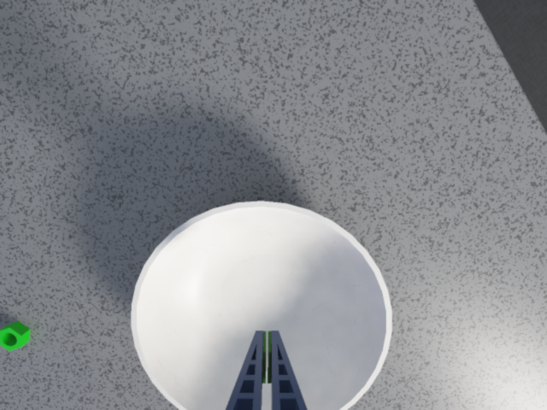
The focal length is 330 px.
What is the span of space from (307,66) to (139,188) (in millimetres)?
129

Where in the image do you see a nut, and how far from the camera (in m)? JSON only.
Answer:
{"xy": [19, 334], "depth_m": 0.227}

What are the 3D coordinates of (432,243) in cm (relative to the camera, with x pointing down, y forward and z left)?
(2.5, 21.8, -10.5)

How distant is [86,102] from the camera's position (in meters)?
0.20

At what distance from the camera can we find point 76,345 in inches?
9.38

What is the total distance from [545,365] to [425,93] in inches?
8.27

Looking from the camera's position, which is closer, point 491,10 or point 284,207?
point 284,207

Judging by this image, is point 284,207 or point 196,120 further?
point 196,120

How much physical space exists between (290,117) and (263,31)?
0.168 feet

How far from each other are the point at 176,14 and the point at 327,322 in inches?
8.33

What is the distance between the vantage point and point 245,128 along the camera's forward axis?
205 millimetres

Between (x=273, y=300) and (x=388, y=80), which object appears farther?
(x=273, y=300)

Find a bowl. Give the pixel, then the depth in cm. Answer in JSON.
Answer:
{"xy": [261, 289], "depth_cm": 22.2}

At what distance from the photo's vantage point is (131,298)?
0.754ft

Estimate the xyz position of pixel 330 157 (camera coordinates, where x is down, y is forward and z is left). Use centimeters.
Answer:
(-3.0, 20.7, -3.5)

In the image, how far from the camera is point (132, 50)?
19.6cm

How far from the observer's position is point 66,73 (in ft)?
0.66

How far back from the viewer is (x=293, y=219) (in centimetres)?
19.3

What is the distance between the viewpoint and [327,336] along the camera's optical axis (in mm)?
220
